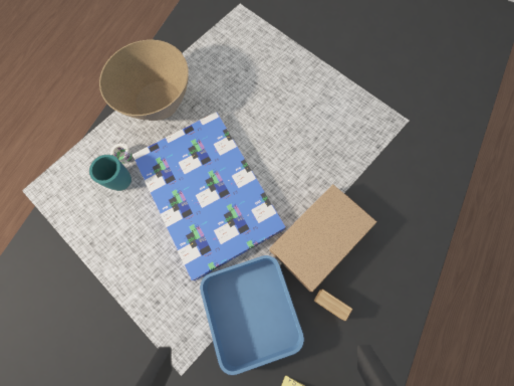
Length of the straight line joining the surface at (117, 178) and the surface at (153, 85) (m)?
0.214
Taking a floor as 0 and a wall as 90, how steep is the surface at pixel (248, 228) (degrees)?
0
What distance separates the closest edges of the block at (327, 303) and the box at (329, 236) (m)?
0.009
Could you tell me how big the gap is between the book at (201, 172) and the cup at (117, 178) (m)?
0.018
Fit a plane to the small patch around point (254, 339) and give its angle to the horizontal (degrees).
0
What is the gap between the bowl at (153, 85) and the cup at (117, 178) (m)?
0.071
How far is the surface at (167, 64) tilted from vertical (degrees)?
27
